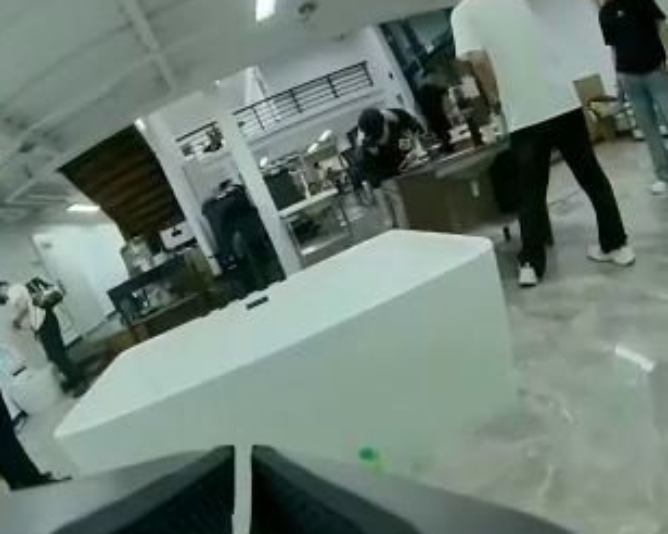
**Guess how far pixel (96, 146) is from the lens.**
3.75 m

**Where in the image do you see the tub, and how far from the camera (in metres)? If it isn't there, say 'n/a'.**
(304, 354), 0.83 m

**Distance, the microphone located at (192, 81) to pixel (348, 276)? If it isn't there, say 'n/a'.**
n/a

